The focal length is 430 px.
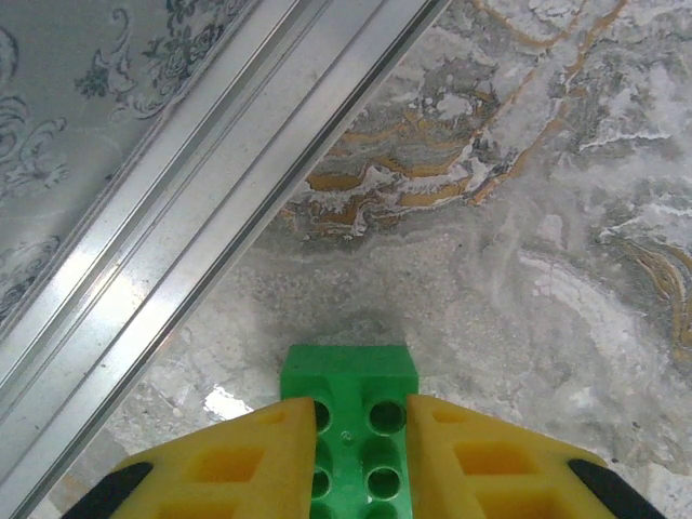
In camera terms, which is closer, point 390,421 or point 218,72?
point 390,421

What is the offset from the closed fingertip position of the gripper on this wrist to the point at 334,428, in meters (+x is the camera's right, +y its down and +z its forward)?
(-0.005, 0.004, 0.005)

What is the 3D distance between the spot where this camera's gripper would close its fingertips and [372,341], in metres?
0.026

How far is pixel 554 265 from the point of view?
0.112 m

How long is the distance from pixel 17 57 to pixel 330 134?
68mm

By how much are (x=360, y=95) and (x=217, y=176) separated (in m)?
0.044

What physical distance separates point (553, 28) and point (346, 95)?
0.176 ft

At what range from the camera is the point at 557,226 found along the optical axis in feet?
0.364

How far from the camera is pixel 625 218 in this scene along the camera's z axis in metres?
0.111

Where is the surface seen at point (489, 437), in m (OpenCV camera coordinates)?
(0.023, 0.029, 0.070)

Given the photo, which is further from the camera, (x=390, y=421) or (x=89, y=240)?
(x=89, y=240)

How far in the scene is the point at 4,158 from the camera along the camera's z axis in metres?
0.103

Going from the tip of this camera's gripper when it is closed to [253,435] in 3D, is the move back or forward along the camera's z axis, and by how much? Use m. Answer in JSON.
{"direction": "back", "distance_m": 0.021}

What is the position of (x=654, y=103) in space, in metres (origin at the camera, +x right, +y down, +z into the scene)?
(0.077, -0.040, 0.107)

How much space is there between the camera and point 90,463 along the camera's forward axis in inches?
4.70

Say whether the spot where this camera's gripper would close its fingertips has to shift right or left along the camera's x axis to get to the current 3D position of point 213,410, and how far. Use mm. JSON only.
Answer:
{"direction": "left", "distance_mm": 40}

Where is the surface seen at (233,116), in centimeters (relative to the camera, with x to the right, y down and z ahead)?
(-3.3, -4.0, 11.8)

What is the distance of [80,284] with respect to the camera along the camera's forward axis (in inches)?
4.78

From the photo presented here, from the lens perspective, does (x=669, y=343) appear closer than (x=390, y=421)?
No

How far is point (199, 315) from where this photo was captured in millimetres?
114

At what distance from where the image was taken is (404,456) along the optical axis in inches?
3.05

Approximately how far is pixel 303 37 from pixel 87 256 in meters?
0.088

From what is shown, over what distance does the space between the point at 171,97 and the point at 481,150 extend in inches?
3.68

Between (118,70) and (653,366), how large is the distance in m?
0.169

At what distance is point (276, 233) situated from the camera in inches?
4.35
